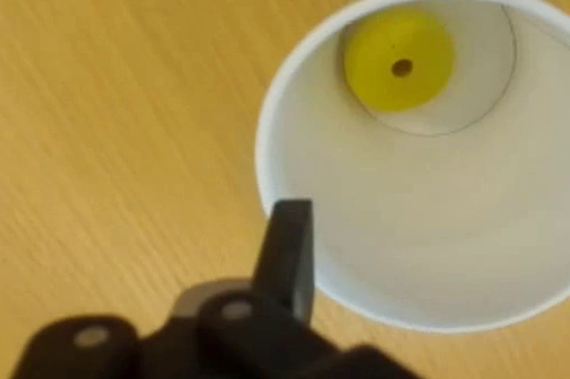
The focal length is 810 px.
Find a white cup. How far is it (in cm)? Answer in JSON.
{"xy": [482, 203], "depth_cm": 23.6}
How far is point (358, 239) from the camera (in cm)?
21.7
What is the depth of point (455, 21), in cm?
27.6
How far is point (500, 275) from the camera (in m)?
0.208
